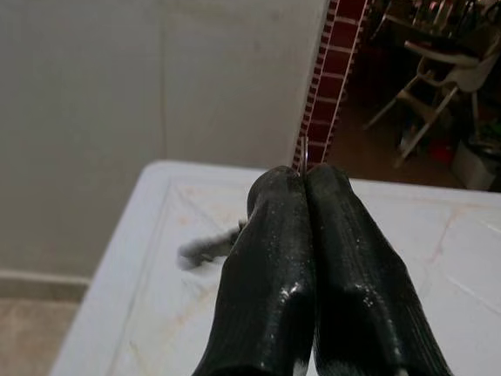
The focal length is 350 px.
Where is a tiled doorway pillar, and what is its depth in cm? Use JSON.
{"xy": [349, 2], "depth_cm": 64.1}
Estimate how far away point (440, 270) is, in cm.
29.0
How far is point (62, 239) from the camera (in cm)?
90.0
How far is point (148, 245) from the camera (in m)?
0.255
